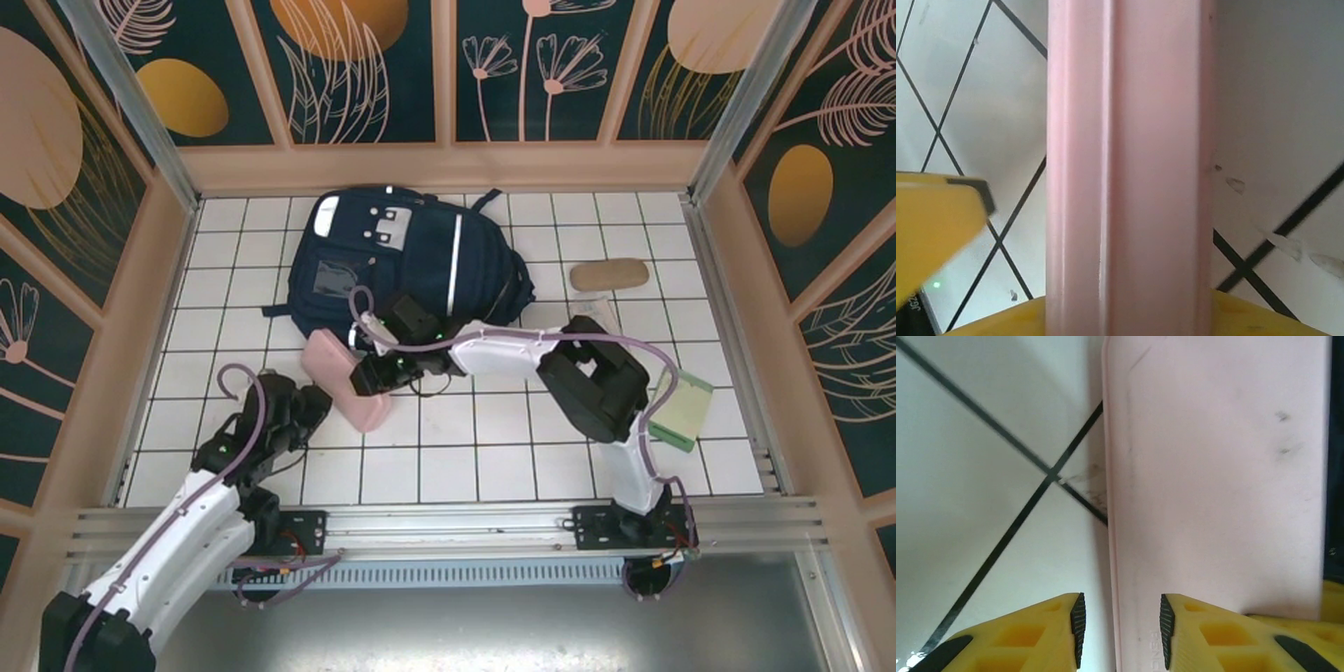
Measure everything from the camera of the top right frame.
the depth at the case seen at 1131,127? ~0.06 m
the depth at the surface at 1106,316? ~0.06 m
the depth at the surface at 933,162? ~0.27 m
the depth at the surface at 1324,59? ~0.11 m
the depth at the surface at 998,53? ~0.22 m
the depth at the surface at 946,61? ~0.26 m
